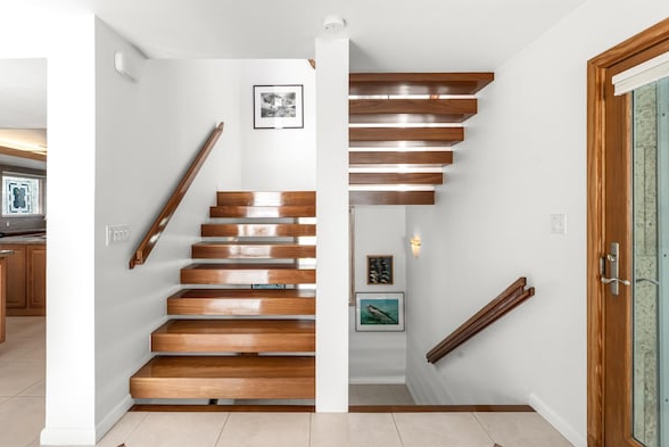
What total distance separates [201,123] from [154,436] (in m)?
2.78

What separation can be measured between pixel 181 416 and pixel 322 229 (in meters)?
1.38

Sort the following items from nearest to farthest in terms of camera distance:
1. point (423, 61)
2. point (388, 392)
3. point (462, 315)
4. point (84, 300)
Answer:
point (84, 300)
point (423, 61)
point (462, 315)
point (388, 392)

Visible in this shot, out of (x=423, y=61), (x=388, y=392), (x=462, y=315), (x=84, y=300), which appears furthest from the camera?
(x=388, y=392)

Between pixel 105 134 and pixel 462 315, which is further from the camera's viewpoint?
pixel 462 315

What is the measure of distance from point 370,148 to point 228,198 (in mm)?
1796

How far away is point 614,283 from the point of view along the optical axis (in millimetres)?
1745

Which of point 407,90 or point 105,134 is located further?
point 407,90

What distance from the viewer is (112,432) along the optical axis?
2.12 metres

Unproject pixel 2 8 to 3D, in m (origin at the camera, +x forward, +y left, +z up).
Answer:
(1.95, 1.71, 1.11)

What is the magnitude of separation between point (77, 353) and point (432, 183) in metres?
3.35

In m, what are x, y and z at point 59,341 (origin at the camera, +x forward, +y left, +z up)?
(2.05, 1.47, -0.63)

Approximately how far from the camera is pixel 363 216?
5609mm

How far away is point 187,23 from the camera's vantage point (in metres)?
2.11

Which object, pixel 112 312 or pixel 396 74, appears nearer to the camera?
pixel 112 312

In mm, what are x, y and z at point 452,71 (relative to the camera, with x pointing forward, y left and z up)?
(2785, -885, 1145)

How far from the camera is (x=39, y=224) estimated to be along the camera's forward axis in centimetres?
705

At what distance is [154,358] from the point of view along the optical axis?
2706mm

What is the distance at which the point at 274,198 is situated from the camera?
169 inches

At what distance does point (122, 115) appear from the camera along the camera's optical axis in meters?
2.27

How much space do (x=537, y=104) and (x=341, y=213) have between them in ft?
4.49

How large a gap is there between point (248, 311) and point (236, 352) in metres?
0.34

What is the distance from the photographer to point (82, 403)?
80.3 inches
